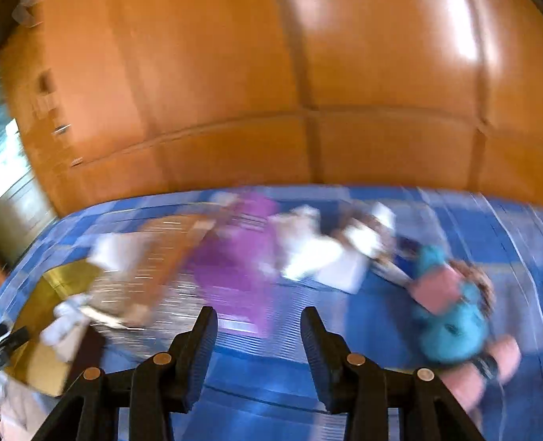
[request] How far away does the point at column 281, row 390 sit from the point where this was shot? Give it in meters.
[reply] 0.191 m.
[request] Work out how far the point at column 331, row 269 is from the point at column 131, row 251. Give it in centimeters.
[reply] 23.7 cm.
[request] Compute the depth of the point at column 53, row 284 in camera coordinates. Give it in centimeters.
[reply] 37.5 cm.
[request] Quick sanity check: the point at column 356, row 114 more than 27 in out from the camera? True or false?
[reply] False.
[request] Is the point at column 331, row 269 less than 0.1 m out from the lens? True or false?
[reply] False.
